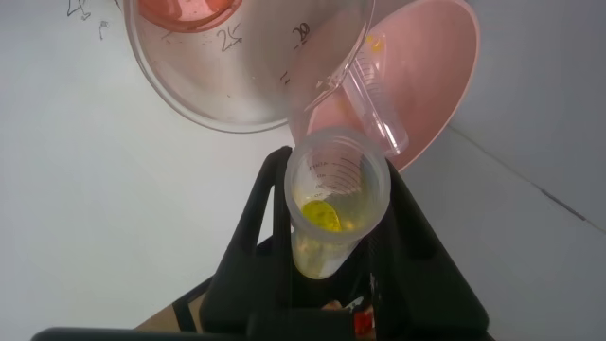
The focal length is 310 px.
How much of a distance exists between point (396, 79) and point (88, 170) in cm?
24.8

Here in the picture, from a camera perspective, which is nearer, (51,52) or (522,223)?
(51,52)

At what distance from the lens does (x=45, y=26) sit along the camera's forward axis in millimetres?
146

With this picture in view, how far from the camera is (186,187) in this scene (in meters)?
0.257

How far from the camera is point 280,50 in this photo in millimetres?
221

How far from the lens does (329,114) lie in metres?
0.276

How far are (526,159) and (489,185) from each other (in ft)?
0.212

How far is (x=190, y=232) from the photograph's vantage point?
0.978ft

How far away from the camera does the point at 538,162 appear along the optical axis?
0.317 meters

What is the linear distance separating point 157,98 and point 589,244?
16.65 inches

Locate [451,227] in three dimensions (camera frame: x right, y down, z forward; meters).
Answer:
(0.207, 0.074, 0.422)

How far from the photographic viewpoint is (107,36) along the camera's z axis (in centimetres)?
16.1

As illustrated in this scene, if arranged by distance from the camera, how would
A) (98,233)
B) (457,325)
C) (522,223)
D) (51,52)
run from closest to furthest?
1. (457,325)
2. (51,52)
3. (98,233)
4. (522,223)

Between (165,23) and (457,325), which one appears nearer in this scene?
(457,325)

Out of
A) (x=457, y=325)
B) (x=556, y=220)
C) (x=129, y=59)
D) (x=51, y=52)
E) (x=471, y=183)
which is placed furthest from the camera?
(x=471, y=183)

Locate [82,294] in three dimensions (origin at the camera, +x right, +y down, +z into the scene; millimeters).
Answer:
(-197, 109, 275)

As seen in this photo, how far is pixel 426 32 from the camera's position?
22.5 cm

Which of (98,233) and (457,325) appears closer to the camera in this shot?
(457,325)

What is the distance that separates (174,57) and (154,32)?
18mm

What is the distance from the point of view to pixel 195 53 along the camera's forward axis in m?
0.190

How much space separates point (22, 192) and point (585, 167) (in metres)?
0.439

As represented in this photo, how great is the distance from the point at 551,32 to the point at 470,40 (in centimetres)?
7.7

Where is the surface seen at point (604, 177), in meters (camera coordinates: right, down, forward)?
(0.264, 0.003, 0.265)
